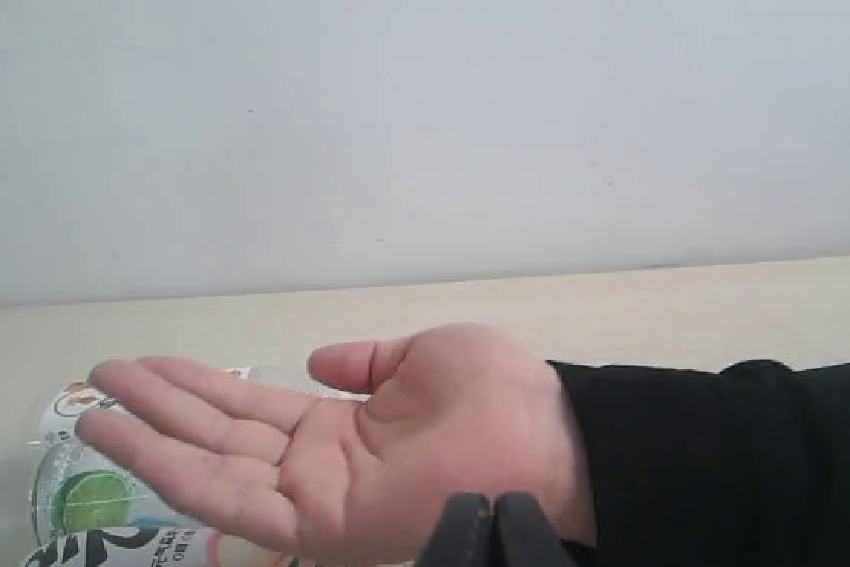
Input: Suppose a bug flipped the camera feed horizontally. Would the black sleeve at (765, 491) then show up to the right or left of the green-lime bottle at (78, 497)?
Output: left
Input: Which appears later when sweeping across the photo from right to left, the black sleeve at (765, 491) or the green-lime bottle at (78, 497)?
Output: the green-lime bottle
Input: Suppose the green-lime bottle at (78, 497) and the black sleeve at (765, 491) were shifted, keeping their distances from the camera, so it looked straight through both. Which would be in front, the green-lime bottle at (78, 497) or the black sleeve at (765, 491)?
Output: the black sleeve
